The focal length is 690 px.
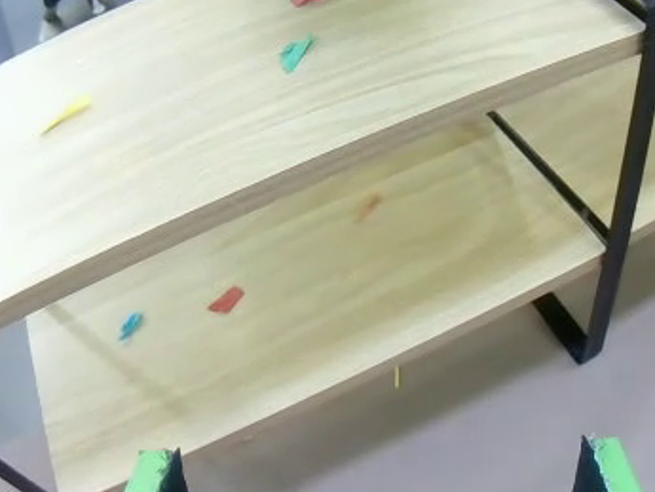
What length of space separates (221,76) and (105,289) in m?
0.233

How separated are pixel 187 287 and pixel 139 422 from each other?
0.348 ft

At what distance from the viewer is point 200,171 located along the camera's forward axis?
29.1 centimetres

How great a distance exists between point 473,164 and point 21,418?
1.514 metres

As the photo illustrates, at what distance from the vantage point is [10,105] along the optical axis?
0.357 m

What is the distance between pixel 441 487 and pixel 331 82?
349mm

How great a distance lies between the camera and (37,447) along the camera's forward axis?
0.605 metres

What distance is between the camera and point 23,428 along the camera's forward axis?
5.228ft

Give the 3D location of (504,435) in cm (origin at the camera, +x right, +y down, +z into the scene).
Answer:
(14.3, 15.5, 53.7)

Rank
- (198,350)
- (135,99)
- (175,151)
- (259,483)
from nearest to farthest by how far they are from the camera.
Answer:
(175,151)
(135,99)
(198,350)
(259,483)

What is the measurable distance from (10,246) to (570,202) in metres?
0.371

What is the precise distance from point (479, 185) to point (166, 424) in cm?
27.7

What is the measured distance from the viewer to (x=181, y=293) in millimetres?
484

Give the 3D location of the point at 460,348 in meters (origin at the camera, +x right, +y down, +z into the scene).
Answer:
(0.117, 0.090, 0.595)

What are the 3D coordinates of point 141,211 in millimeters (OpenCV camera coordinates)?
(-78, -15, 283)

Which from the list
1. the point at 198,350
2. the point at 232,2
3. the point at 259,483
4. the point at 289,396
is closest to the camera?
the point at 232,2

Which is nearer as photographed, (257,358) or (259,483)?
(257,358)

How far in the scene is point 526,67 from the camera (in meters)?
0.297

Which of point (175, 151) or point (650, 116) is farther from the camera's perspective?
point (650, 116)

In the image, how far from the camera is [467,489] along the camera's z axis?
20.29 inches

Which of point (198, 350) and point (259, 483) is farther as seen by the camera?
point (259, 483)

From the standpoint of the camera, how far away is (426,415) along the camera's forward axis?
1.844 ft

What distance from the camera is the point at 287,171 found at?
28.5cm
